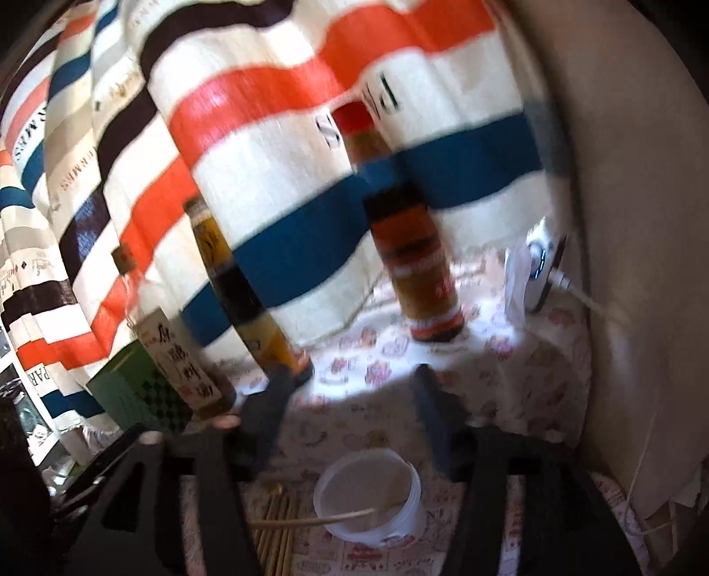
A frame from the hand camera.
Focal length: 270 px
From where the picture was taken, the spot at pixel (408, 445) is about 27.2 cm away.
In camera coordinates, the spot at pixel (350, 441) has a depth of 28.0 cm.
The actual distance between the spot at pixel (444, 189) and the spot at pixel (486, 129) is close to 7.6 cm.
From where the picture was taken, the spot at pixel (486, 129) is about 18.4 cm away.
The depth gap between the spot at pixel (444, 189) and the farther spot at pixel (221, 352) is 13.1 cm.
The z-distance from the camera to the spot at pixel (415, 125) is 17.8 cm.
The z-distance from the camera to the spot at pixel (283, 323) is 23.3 cm.
The spot at pixel (283, 323) and the spot at pixel (415, 125) are 20.1 cm apart.
